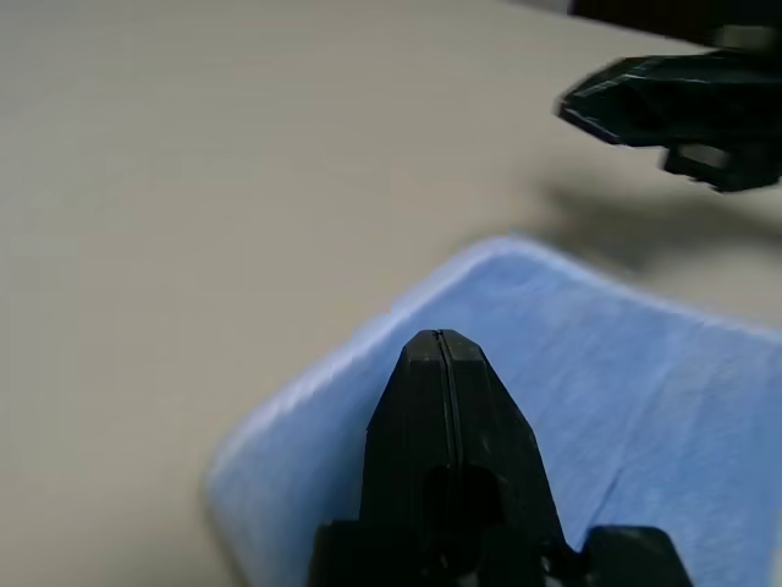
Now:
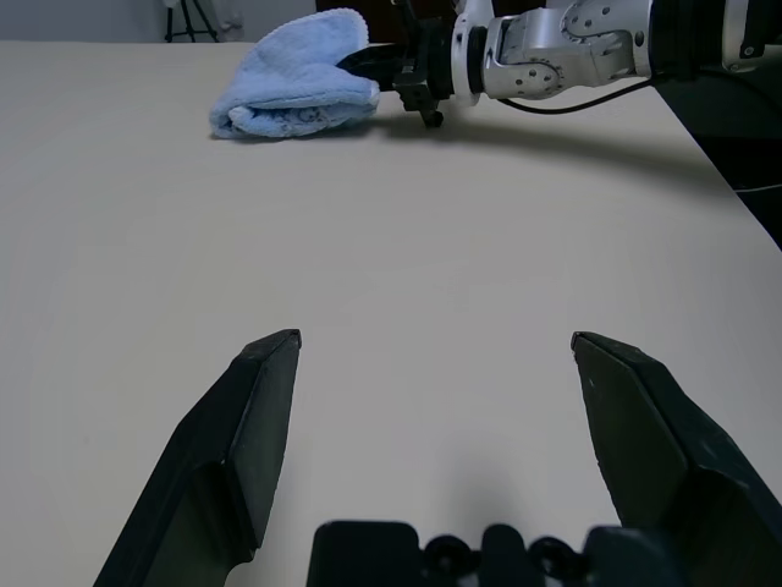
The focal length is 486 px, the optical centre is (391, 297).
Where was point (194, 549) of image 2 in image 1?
on the gripper
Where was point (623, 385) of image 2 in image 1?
on the gripper
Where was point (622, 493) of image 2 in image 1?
on the gripper
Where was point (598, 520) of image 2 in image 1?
out of view
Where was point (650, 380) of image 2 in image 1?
on the gripper
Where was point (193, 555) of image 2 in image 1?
on the gripper
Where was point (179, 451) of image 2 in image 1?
on the gripper
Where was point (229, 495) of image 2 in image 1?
on the gripper
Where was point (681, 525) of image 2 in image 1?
on the gripper
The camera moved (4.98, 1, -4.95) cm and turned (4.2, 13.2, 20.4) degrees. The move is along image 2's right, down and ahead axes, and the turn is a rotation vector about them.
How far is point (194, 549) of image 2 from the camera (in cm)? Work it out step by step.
Same point in image 1: it moves with the camera, so can't triangulate
Depth: about 7.4 cm
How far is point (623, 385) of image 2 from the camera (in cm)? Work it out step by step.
Same point in image 1: it moves with the camera, so can't triangulate
Depth: about 9.3 cm
